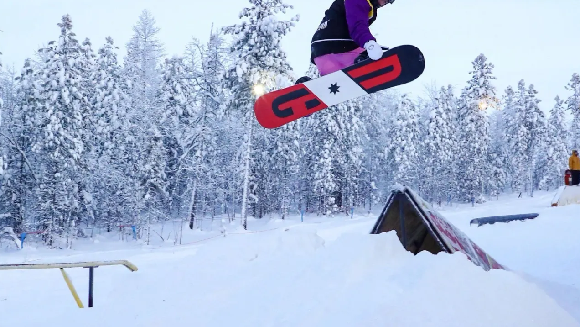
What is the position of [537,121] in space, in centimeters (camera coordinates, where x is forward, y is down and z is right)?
(3853, -375, 2228)

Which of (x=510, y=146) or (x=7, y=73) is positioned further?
(x=510, y=146)

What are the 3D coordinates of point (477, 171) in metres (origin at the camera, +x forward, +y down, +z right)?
(32.60, 0.64, 14.09)

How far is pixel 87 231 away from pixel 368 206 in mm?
22818

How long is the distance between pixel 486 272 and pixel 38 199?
89.6 ft

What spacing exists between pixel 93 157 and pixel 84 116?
2944 mm

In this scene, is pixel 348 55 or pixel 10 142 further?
pixel 10 142

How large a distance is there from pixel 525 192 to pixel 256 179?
33.6m

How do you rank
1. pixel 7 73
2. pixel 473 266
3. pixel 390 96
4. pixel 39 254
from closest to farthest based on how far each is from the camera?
pixel 473 266 → pixel 39 254 → pixel 7 73 → pixel 390 96

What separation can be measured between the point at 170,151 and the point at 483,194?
78.3ft

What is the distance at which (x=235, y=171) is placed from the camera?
29296 mm

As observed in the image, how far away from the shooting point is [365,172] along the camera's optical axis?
3583 cm

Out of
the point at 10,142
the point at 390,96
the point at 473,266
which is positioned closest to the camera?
the point at 473,266

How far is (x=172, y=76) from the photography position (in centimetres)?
2772

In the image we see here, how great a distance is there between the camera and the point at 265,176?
31.3m

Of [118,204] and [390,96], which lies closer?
[118,204]

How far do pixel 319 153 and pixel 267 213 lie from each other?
9.54 m

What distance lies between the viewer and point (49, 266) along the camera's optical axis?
5.01 m

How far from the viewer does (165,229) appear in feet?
102

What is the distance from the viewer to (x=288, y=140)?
88.3ft

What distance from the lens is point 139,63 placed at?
102ft

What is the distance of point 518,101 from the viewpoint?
128 feet

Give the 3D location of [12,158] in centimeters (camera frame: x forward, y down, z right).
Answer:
(2775, -30, -1596)
